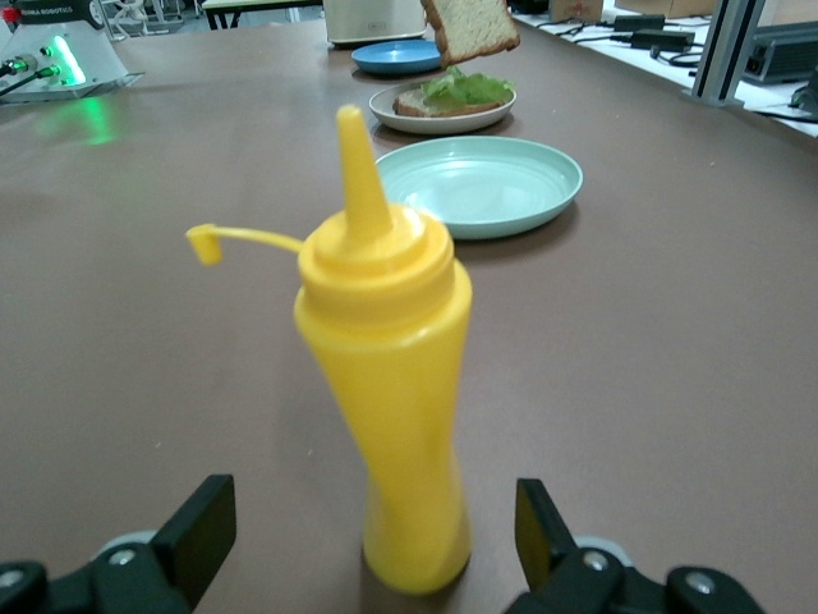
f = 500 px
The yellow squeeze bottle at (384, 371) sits 5.7 cm from the gripper's fingertips.
